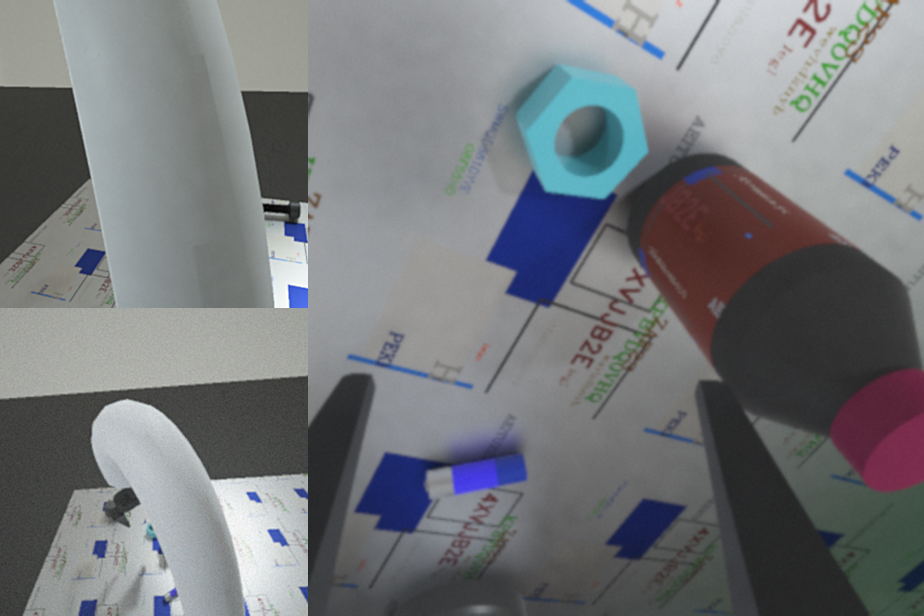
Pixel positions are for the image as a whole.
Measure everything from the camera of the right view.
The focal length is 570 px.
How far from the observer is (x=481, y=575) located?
1.148 ft

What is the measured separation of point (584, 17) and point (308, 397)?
0.190 m

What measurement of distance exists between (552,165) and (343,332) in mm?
113

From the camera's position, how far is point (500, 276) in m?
0.233

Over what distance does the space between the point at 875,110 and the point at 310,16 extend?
215mm

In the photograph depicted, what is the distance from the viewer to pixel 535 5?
18.2cm

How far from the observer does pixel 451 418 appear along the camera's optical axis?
0.881ft

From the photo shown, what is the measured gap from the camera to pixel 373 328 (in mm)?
228

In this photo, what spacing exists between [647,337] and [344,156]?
0.517ft

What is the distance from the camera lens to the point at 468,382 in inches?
10.22

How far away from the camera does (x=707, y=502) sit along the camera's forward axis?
37.8 centimetres

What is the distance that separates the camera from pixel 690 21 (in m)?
0.202

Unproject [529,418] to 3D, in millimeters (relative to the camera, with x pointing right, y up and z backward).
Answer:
(-44, -56, -285)

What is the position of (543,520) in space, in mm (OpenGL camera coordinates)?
(-44, -128, -337)
